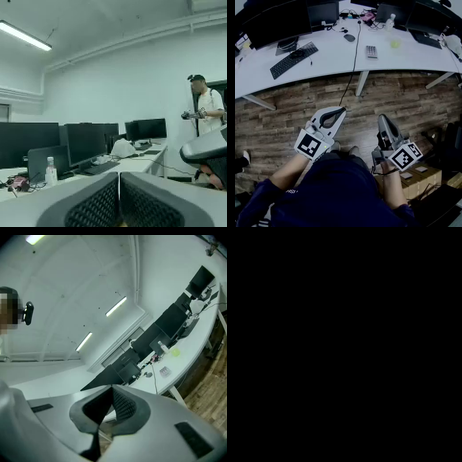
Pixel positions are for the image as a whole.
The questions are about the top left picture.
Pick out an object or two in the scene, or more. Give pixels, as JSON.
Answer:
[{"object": "person", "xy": [202, 105]}]

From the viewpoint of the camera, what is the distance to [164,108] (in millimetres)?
2609

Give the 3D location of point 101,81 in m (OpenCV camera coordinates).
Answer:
(-0.261, -0.714, 3.212)

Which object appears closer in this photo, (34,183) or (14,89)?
(34,183)

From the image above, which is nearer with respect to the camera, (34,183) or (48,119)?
(34,183)

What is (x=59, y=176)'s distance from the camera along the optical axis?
3.515 ft

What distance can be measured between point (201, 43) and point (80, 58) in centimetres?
264.0

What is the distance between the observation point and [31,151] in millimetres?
931

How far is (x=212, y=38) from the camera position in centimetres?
224.0

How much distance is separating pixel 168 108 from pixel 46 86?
3.38 metres

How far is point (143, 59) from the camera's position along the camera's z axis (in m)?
2.83

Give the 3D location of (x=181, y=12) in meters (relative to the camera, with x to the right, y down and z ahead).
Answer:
(1.425, -2.085, 2.452)

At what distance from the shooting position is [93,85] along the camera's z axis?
10.834 ft

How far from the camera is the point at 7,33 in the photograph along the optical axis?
8.361ft

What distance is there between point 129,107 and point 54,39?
7.943 ft

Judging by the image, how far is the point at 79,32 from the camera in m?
3.00

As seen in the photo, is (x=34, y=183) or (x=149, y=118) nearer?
(x=34, y=183)

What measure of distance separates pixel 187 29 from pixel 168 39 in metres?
0.46
